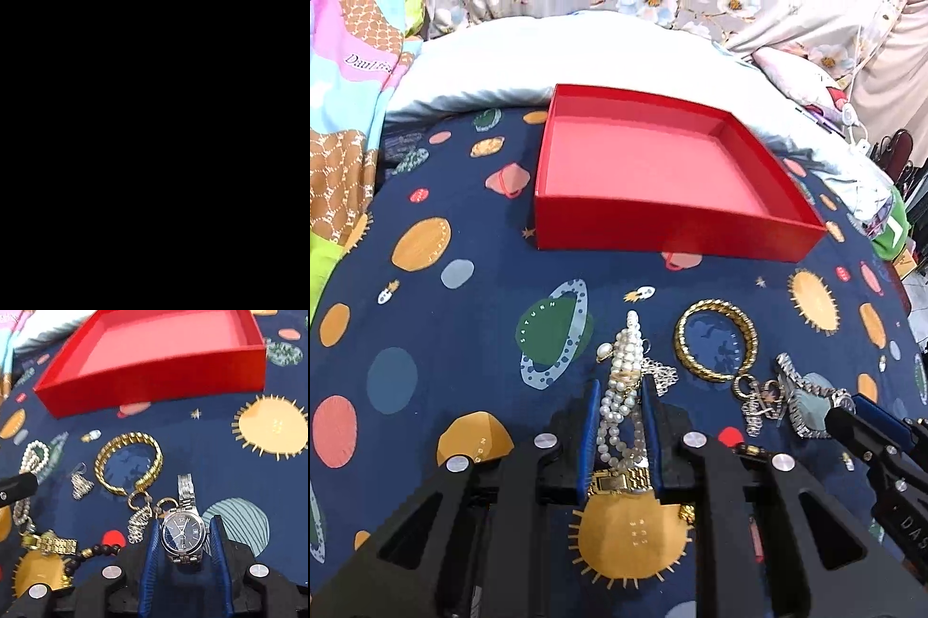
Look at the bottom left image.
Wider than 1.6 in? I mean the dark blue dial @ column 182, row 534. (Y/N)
N
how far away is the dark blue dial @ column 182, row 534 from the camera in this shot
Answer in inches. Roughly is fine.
5 in
